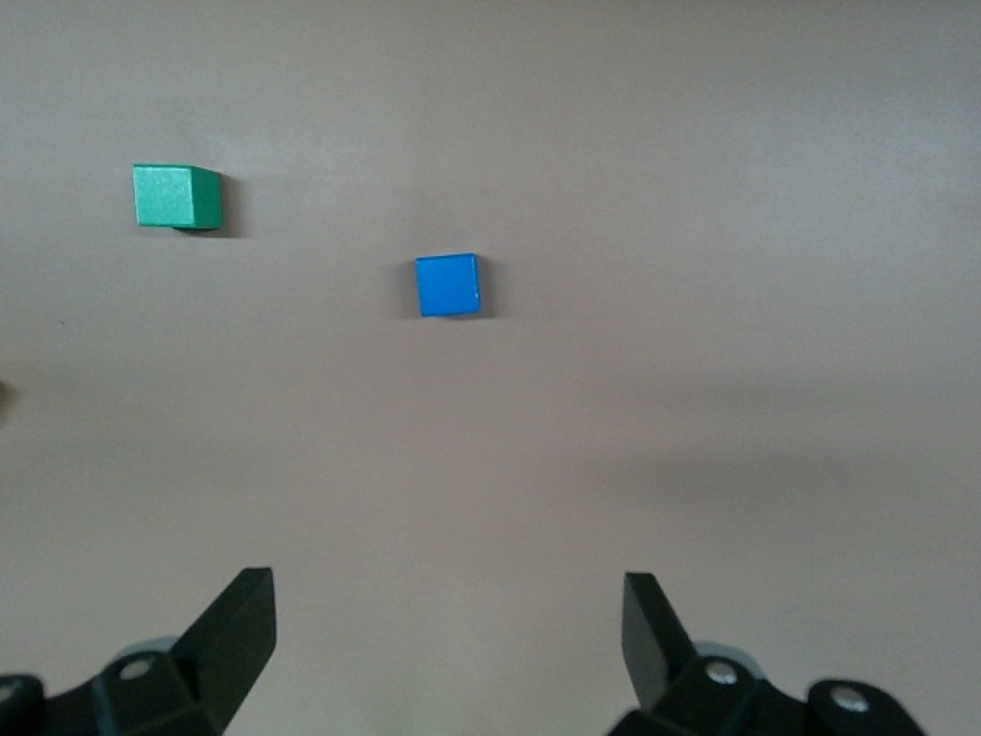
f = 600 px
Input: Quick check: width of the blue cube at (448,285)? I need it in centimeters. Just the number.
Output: 4.9
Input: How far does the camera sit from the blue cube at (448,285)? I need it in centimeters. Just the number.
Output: 50.3
